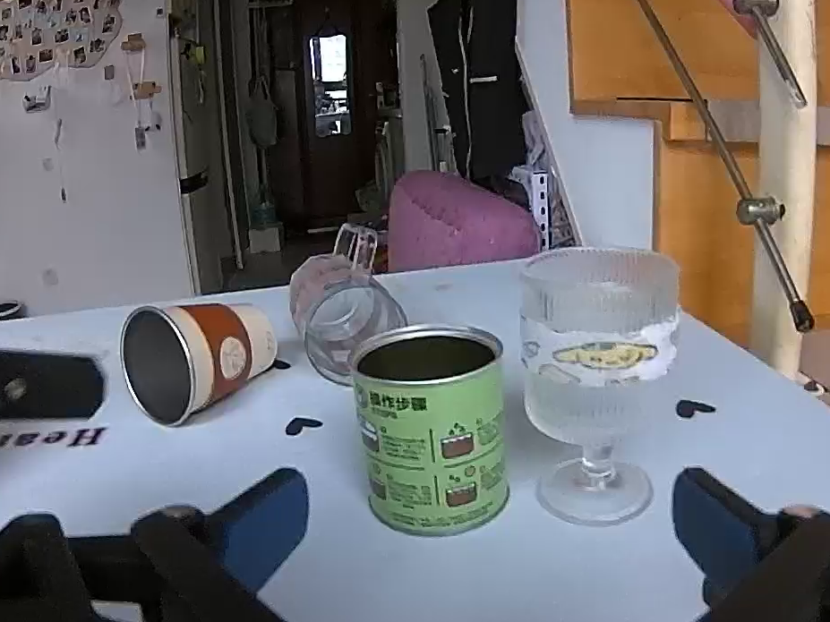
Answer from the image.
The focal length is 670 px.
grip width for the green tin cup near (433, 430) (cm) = 6.9
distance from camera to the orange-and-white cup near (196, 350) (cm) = 41.1
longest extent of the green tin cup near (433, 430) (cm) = 11.2
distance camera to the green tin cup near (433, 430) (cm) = 29.5
